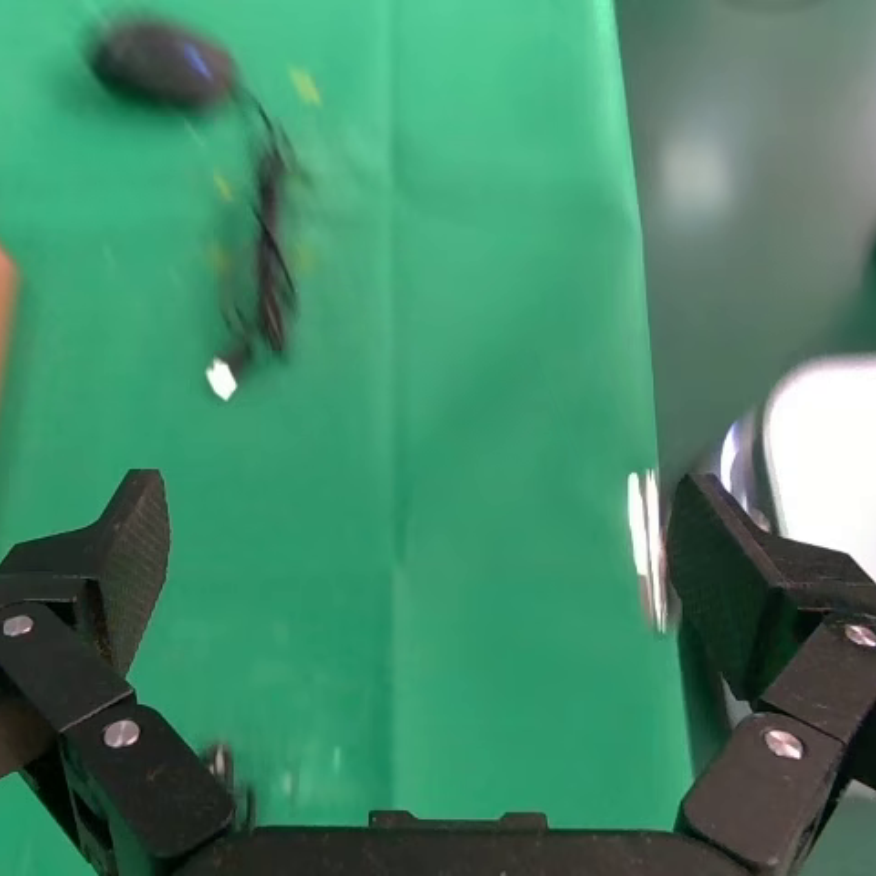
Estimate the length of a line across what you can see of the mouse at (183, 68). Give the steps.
Actual span: about 10.1 cm
Edge pixels: (92, 44), (238, 83)
Apparent span = sqrt((238 - 92)^2 + (83 - 44)^2) = 151 px
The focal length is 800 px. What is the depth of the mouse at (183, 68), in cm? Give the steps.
Depth = focal length * actual span / apparent span = 800 * 10.1 / 151 = 53.5 cm
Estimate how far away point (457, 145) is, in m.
0.508
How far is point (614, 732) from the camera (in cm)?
39.0
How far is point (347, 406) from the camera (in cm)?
45.1
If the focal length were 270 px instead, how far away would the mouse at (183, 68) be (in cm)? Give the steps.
Depth = focal length * actual span / apparent span = 270 * 10.1 / 151 = 18.1 cm
